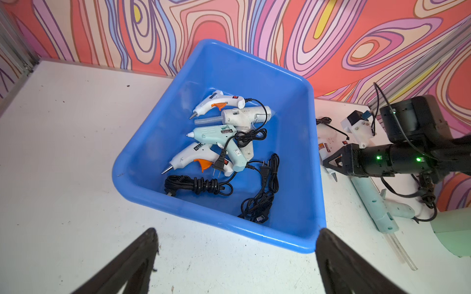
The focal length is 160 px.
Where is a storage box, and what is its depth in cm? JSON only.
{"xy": [221, 67], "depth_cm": 45.3}
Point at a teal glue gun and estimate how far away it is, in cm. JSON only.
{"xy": [213, 135], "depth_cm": 36.4}
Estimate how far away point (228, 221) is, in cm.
20.8
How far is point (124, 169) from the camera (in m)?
0.207
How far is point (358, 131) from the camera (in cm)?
40.3
